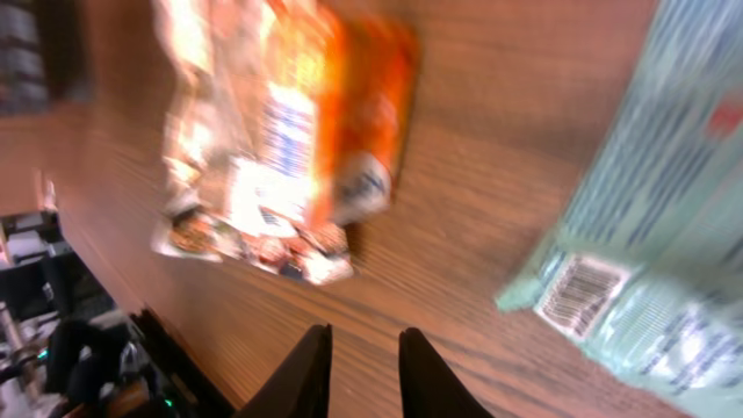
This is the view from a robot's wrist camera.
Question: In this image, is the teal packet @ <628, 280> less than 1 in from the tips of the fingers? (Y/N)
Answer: N

